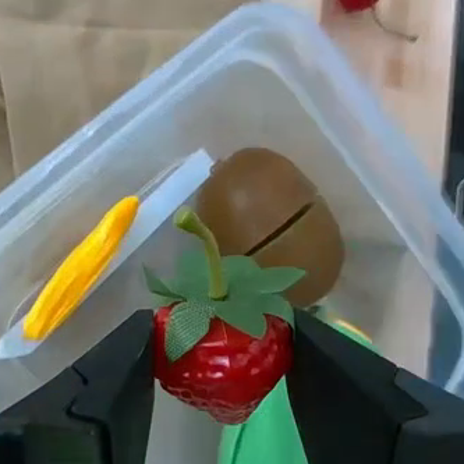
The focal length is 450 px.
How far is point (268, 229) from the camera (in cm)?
16.6
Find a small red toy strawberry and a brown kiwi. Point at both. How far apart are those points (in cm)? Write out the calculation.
Small red toy strawberry: pixel (225, 318), depth ≈ 9.6 cm
Brown kiwi: pixel (261, 208), depth ≈ 16.6 cm
Difference in the image plane ≈ 3.6 cm
Depth difference = 16.6 - 9.6 = 7.0 cm
Distance = sqrt(difference in the image plane^2 + depth difference^2) = sqrt(3.6^2 + 7.0^2) = 7.9 cm
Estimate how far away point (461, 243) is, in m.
0.167
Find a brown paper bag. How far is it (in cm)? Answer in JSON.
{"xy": [73, 49], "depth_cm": 19.4}
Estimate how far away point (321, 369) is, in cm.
8.2
